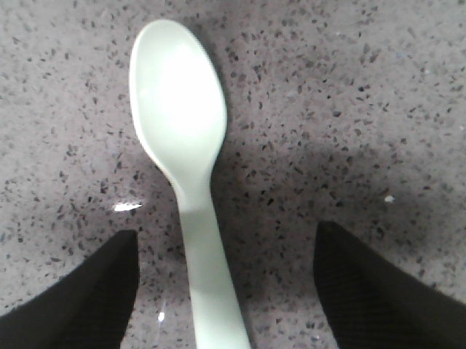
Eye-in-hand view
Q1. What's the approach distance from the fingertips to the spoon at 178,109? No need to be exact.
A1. ~3 cm

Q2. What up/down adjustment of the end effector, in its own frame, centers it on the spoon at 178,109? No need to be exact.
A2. up: 4 cm

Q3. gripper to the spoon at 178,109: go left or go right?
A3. left

